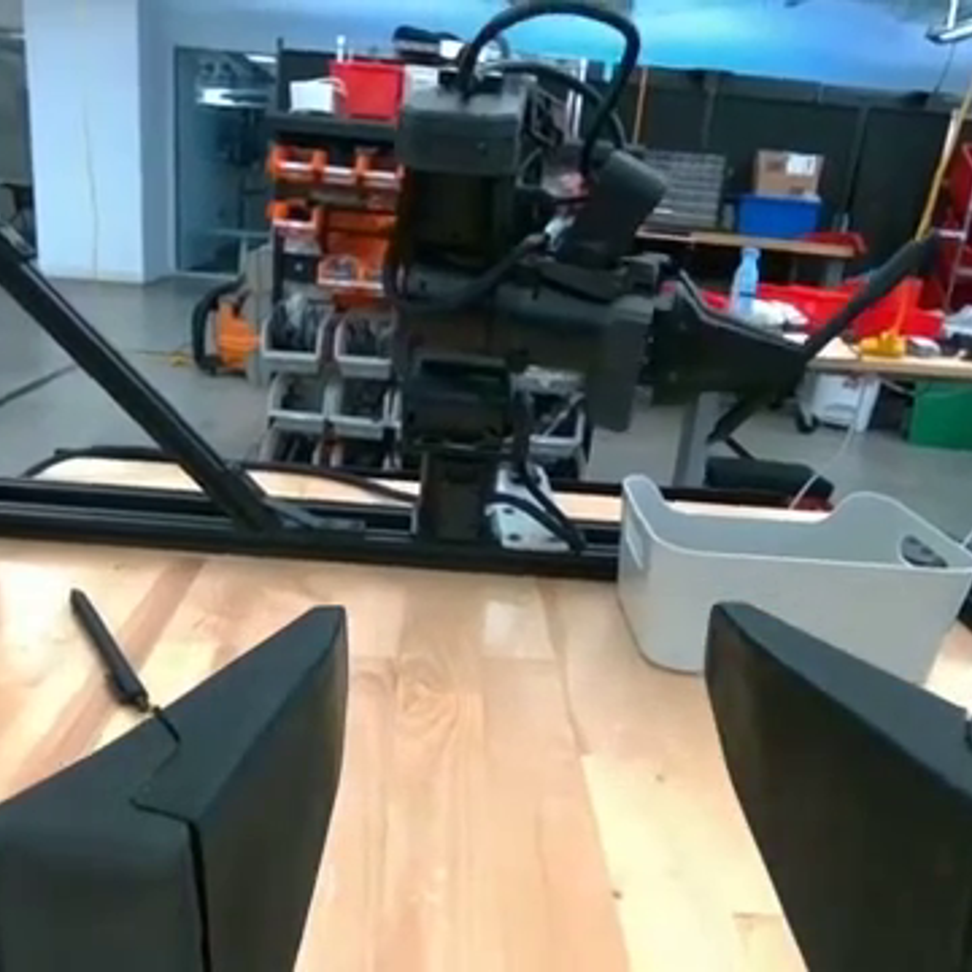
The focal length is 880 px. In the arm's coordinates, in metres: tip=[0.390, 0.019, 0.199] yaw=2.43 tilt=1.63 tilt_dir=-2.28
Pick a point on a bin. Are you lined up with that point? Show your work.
Bin: pixel (803, 571)
Spot straight below the gripper: below the picture
Error right in the picture ≈ 0.201 m
Error up in the picture ≈ 0.357 m
Picture right, in the arm's axes = (cos(yaw), sin(yaw)) = (cos(2.43), sin(2.43)) = (-0.757, 0.653)
Picture up, in the arm's axes = (-sin(yaw), cos(yaw)) = (-0.653, -0.757)
Move = error right · picture right + error up · picture up = 0.201 · (-0.757, 0.653) + 0.357 · (-0.653, -0.757) = (-0.385, -0.139) m
Target = tip + move = (0.390, 0.019) + (-0.385, -0.139) = (0.005, -0.120) m
Distance to move = √((-0.385)² + (-0.139)²) = 0.409 m
Lined up (within 0.02 m)? 0.409 ≥ 0.02, so no
